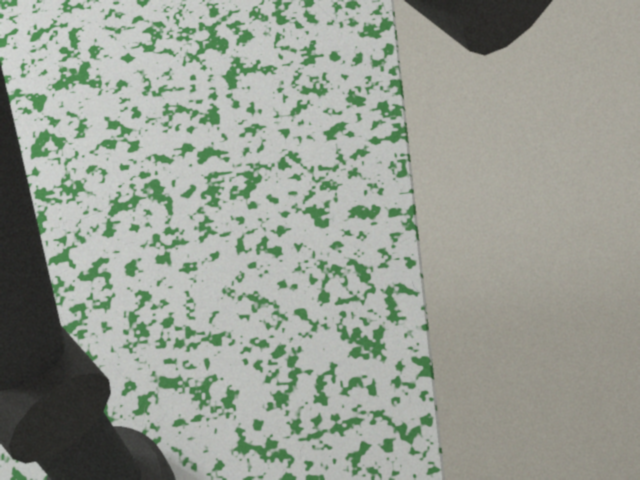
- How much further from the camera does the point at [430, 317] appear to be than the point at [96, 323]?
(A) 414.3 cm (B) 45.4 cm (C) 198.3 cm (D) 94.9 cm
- D
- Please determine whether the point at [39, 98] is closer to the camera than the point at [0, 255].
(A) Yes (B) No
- B
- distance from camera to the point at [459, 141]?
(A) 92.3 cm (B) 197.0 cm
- B
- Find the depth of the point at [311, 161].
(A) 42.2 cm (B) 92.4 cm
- B
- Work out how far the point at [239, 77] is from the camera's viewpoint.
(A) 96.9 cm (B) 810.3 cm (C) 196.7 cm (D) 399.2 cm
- A
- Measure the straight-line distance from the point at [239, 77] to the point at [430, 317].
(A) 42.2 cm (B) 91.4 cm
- B
